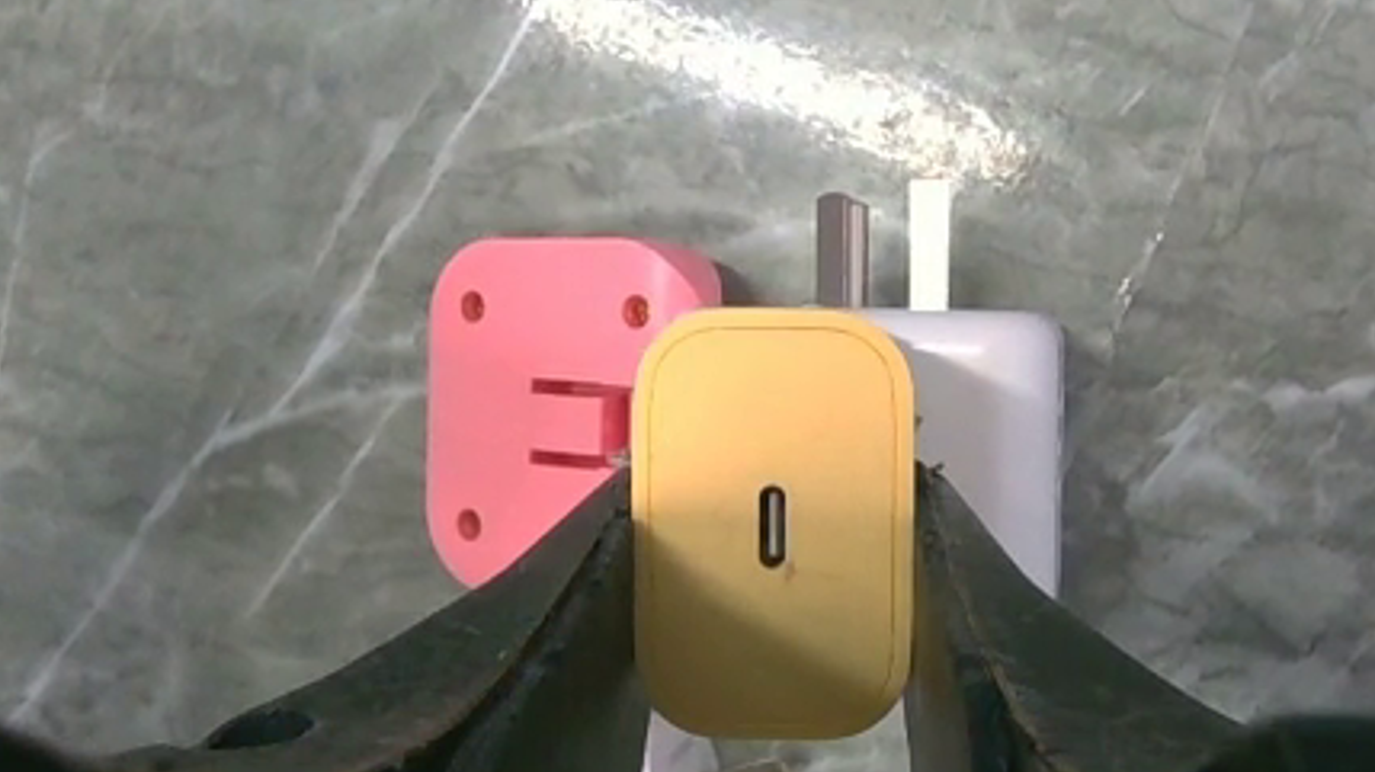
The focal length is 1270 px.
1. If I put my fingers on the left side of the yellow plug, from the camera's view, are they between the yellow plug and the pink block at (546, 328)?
yes
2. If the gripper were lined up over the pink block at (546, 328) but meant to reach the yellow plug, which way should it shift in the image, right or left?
right
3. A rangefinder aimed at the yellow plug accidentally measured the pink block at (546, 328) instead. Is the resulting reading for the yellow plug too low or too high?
too high
